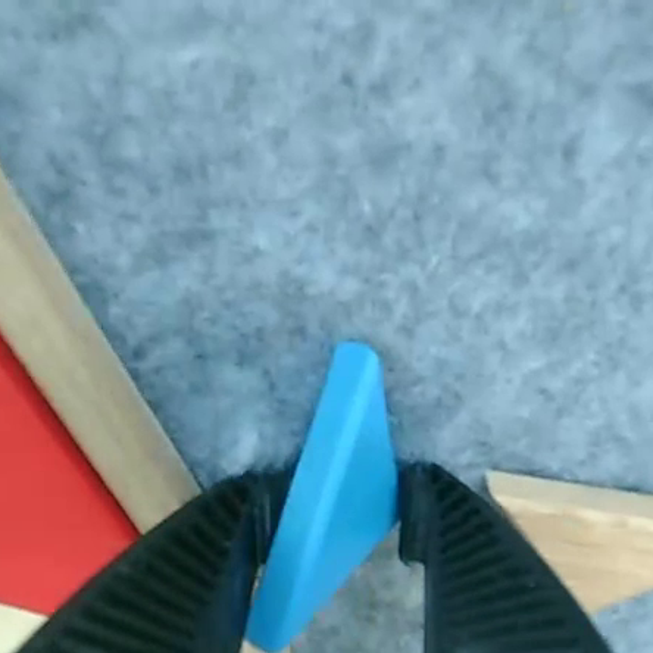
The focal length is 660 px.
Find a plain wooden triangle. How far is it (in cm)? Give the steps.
Position in the image: (609, 537)
Edge pixels: (612, 605), (629, 492)
Size in pixels = √((629 - 612)² + (605 - 492)²) = 114 px
Actual size ≈ 2.1 cm
Distance = focal length · actual size / size in pixels = 660 · 2.1 / 114 = 12.2 cm
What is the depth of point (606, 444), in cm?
11.2
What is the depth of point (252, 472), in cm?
11.7
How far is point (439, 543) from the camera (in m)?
0.097
